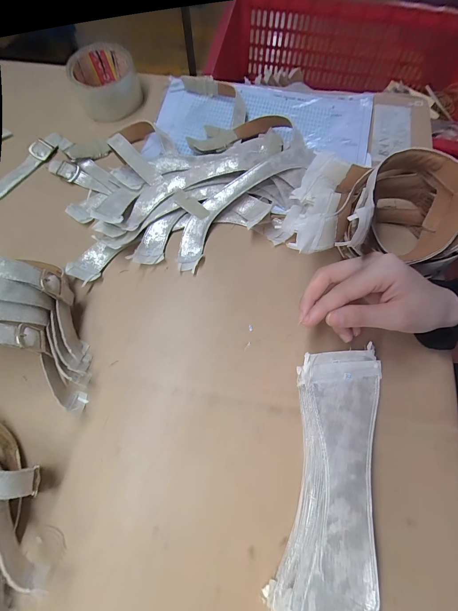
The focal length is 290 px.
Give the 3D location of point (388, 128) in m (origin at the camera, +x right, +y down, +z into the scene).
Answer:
(0.222, -0.246, 0.402)

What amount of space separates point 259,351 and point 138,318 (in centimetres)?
13.9

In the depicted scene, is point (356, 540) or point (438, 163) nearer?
point (356, 540)

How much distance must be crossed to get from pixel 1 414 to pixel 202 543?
228 millimetres

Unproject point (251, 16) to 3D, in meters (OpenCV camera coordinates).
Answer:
(0.059, -0.748, 0.748)

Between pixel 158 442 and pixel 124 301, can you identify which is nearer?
pixel 158 442

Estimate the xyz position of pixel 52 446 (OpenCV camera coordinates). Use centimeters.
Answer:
(-16.9, 13.6, 27.7)

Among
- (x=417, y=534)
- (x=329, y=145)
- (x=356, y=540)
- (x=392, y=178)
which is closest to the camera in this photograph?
(x=356, y=540)

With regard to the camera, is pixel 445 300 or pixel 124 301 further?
pixel 124 301

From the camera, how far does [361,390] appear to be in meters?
0.249

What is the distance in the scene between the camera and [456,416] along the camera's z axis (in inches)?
10.98

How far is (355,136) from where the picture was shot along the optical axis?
38.9cm

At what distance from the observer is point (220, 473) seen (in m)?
0.267

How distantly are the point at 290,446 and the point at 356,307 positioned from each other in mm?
143

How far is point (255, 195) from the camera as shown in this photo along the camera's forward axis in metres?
0.354

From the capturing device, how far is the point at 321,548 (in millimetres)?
208

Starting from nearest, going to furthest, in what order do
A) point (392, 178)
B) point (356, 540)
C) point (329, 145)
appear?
point (356, 540), point (392, 178), point (329, 145)

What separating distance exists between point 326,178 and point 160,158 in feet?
0.699

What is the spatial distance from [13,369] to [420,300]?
0.394 meters

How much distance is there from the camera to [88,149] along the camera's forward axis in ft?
1.282

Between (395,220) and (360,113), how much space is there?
17.1 centimetres

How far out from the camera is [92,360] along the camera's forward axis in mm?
304

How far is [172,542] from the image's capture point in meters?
0.249
